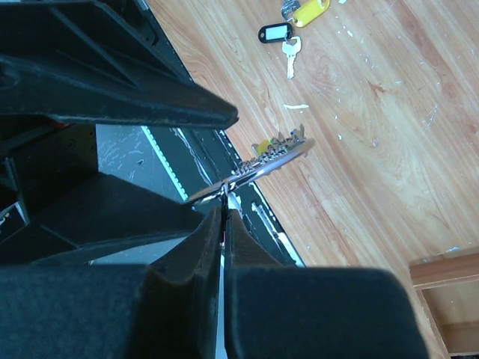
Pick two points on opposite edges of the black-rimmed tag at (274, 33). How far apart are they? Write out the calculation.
Real span: about 4.7 cm
Opposite edges: (258, 35), (293, 31)
Span in pixels = sqrt((293 - 258)^2 + (35 - 31)^2) = 35 px
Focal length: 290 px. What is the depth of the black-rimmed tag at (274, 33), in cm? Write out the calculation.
Depth = focal length * real span / span in pixels = 290 * 4.7 / 35 = 38.9 cm
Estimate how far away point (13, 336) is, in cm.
2.9
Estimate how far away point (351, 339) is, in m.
0.028
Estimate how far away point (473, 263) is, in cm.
32.8
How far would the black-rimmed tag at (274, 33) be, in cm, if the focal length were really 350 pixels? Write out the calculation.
Depth = focal length * real span / span in pixels = 350 * 4.7 / 35 = 47.0 cm
